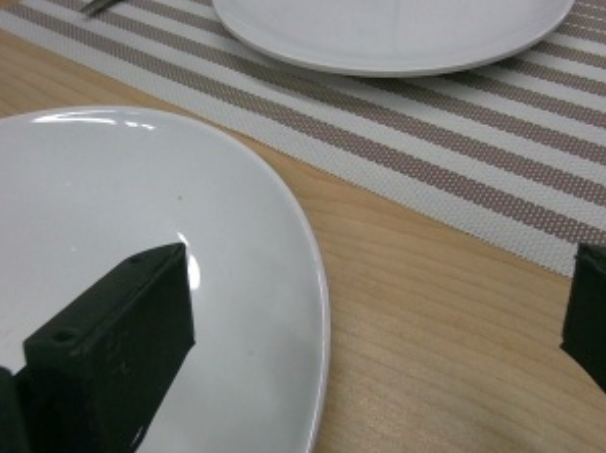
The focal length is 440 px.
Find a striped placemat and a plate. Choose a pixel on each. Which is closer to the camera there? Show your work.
Striped placemat: at (594, 141), depth: about 18.7 cm
Plate: at (366, 33), depth: about 23.8 cm
Compare the depths: 18.7 < 23.8
Answer: striped placemat
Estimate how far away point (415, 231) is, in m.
0.164
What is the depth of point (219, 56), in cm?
24.1
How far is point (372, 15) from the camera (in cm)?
25.1
